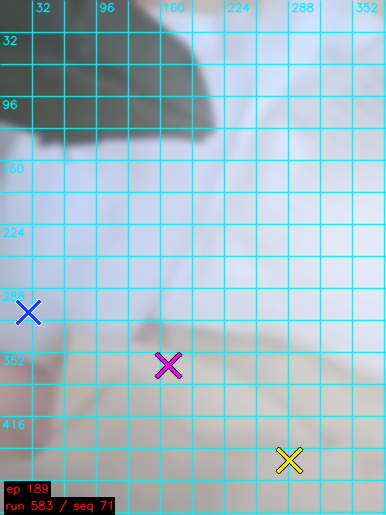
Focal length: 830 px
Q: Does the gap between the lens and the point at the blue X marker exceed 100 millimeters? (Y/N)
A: Y
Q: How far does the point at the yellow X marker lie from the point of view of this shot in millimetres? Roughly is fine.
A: I'd say 182 millimeters.
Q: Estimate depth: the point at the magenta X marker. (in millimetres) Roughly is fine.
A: It's about 190 millimeters away.
